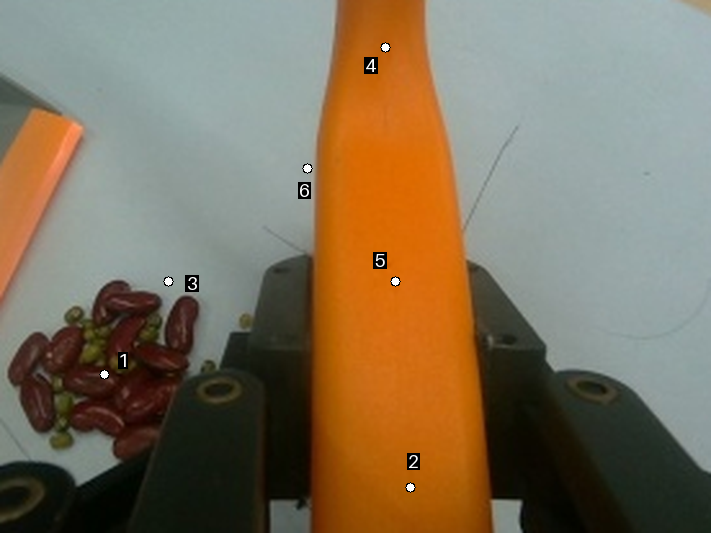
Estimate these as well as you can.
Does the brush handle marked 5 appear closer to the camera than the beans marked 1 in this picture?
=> Yes
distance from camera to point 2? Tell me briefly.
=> 2.7 inches.
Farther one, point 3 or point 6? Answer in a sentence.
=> That would be point 6.
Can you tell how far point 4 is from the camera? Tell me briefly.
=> 4.0 inches.
